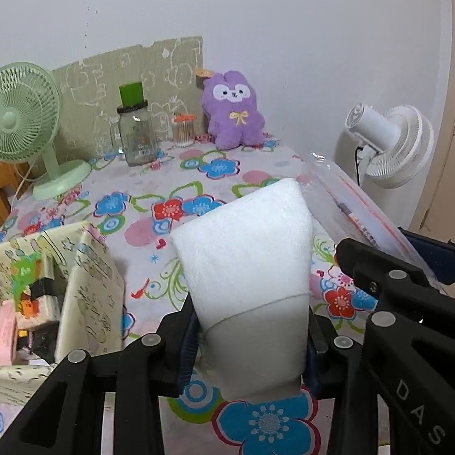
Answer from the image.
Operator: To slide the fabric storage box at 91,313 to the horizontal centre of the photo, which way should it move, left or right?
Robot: right
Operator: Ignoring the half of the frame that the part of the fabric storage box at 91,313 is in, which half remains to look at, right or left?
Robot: right
